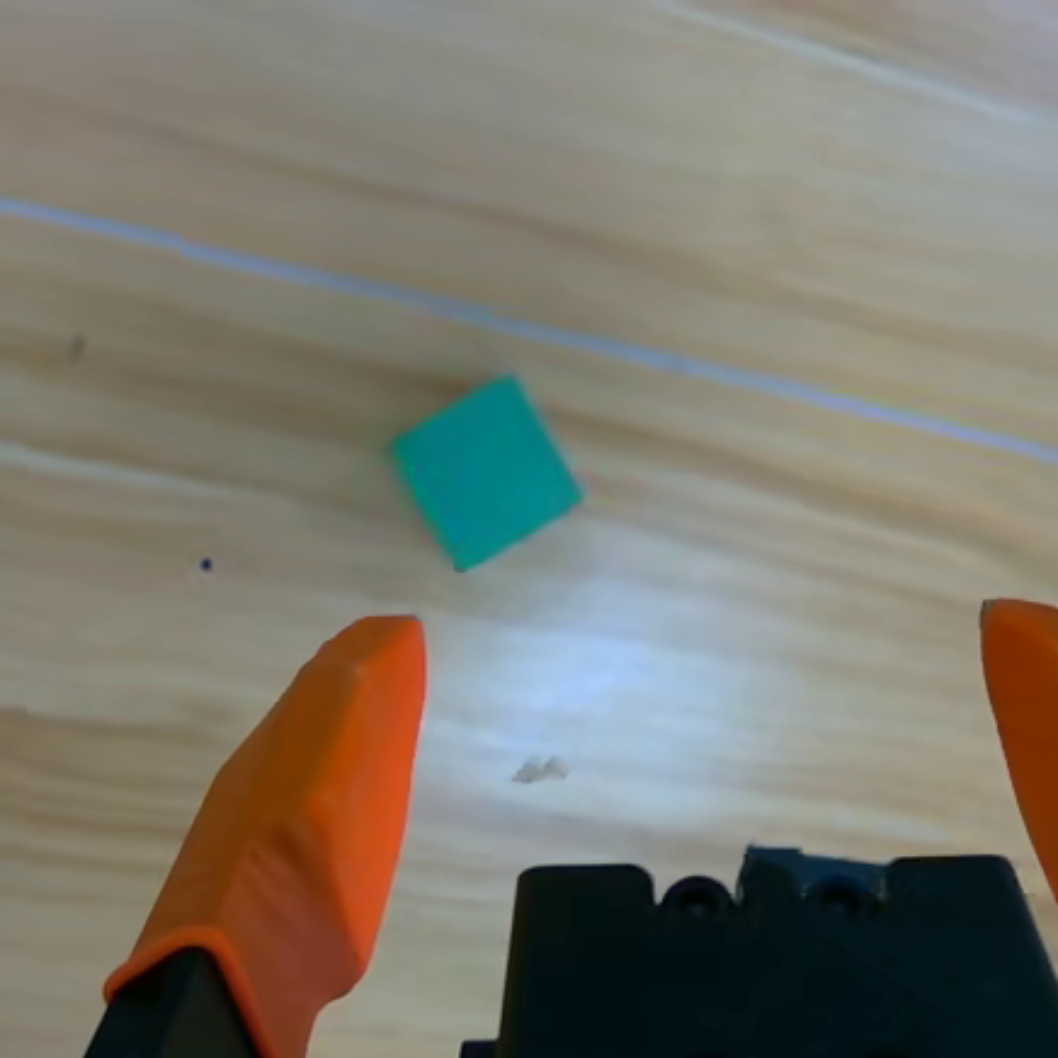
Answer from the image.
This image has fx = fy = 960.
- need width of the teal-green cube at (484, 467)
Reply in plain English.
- The real-world width of the teal-green cube at (484, 467) is close to 4.0 cm.
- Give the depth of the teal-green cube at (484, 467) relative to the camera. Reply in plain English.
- The depth of the teal-green cube at (484, 467) is 25.6 cm.
